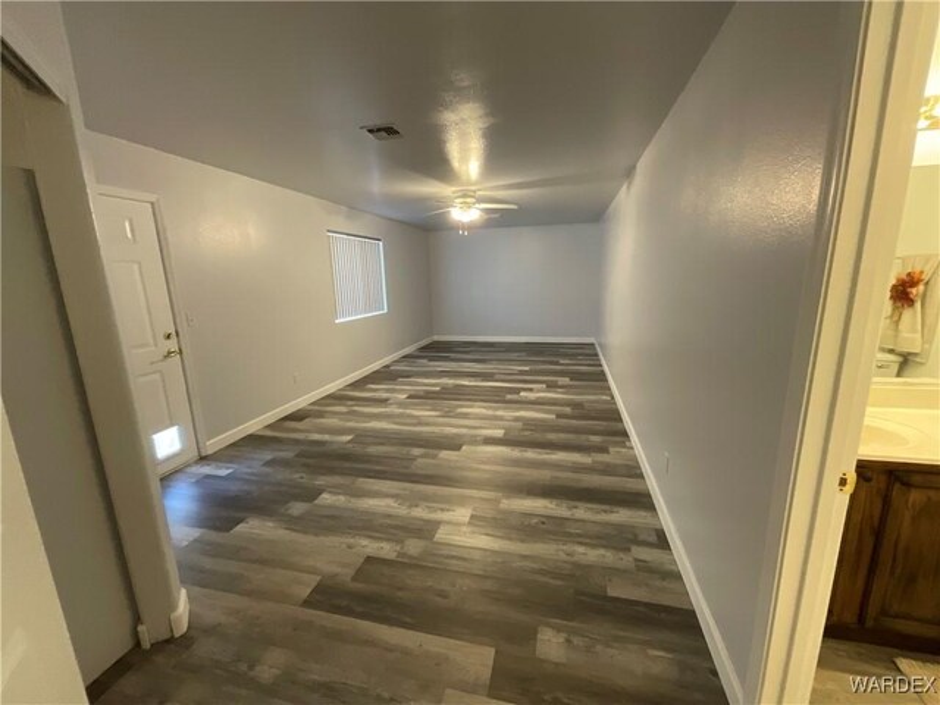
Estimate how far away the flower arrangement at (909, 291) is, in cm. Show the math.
Opposite edges: (912, 269), (898, 313)
True size ≈ 20.3 cm
Apparent size = sqrt((912 - 898)^2 + (313 - 269)^2) = 46 px
Focal length ≈ 400 px
Depth = focal length * true size / apparent size = 400 * 20.3 / 46 = 176.5 cm
